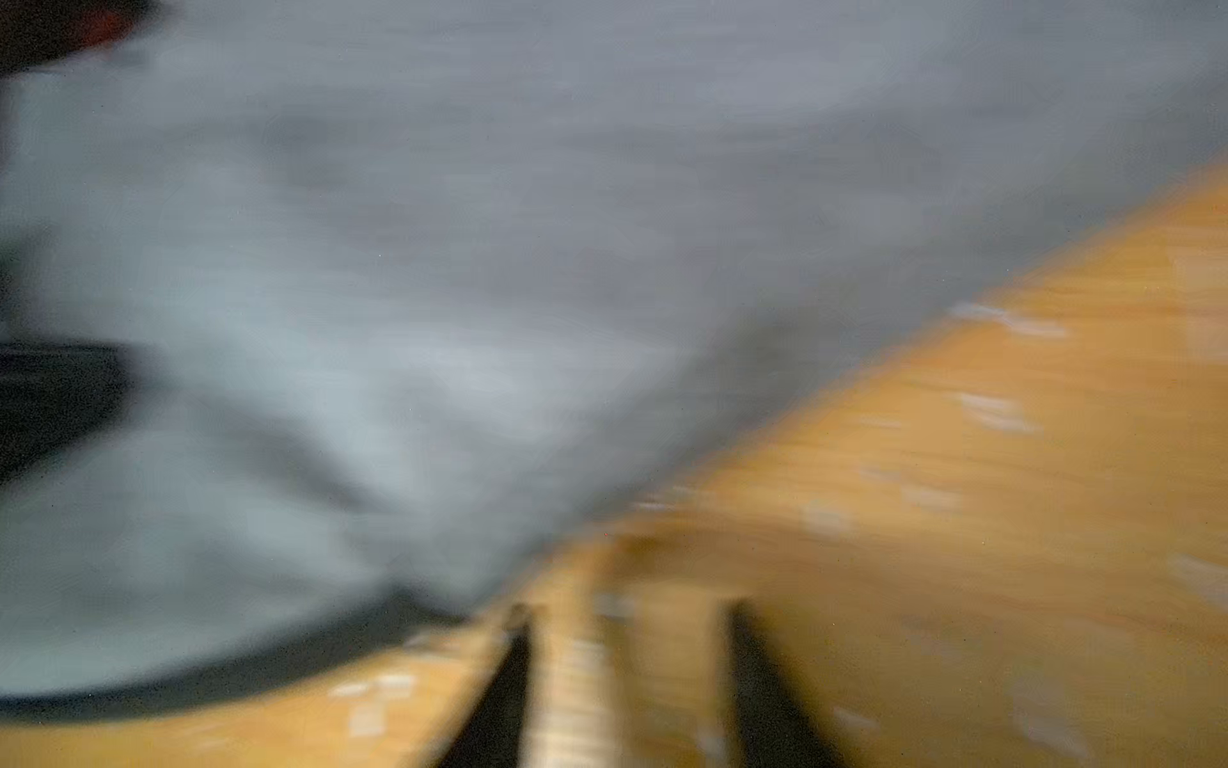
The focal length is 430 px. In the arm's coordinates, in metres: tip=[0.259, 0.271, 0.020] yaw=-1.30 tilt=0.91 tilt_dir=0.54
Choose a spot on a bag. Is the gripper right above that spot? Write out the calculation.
Bag: pixel (465, 266)
Spot straight below the gripper: (633, 622)
Offset right in the picture ≈ -0.024 m
Offset up in the picture ≈ 0.070 m
Picture right, in the arm's axes = (cos(yaw), sin(yaw)) = (cos(-1.30), sin(-1.30)) = (0.267, -0.964)
Picture up, in the arm's axes = (-sin(yaw), cos(yaw)) = (0.964, 0.267)
Move = offset right × picture right + offset up × picture up = -0.024 × (0.267, -0.964) + 0.070 × (0.964, 0.267) = (0.061, 0.042) m
New position = tip + move = (0.259, 0.271) + (0.061, 0.042) = (0.320, 0.313) m
Distance to move = √(0.061² + 0.042²) = 0.074 m
Lined up (within 0.02 m)? 0.074 ≥ 0.02, so no
